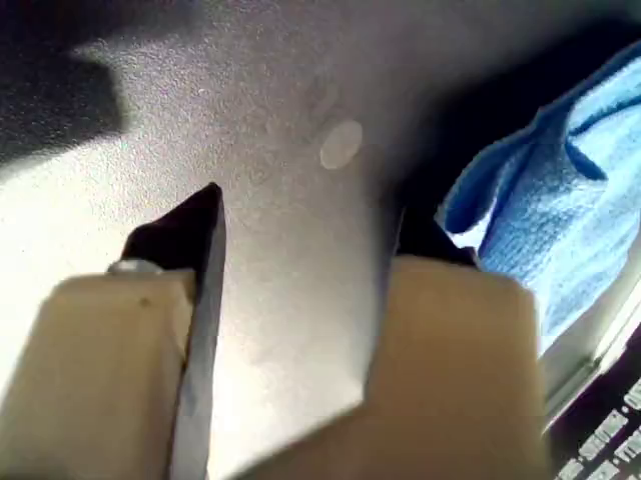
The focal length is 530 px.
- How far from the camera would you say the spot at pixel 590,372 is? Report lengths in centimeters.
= 76.5
